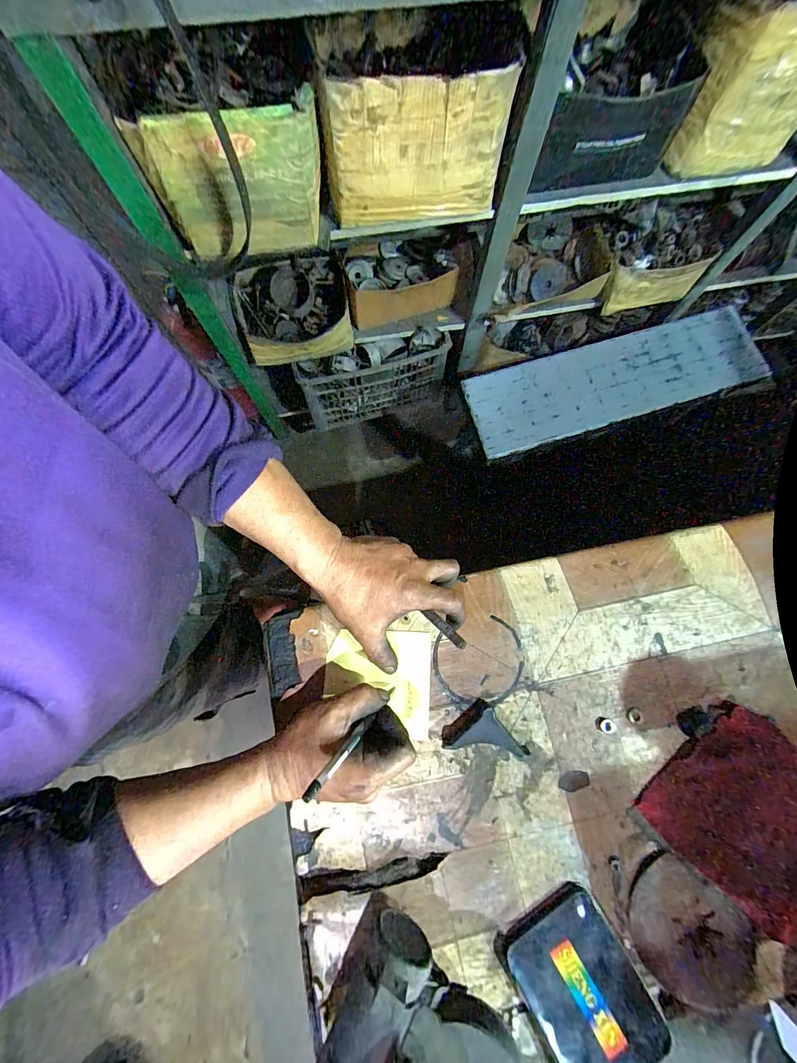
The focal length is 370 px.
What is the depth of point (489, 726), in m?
0.344
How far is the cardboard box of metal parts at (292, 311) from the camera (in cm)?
87.7
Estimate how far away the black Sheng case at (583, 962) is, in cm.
32.0
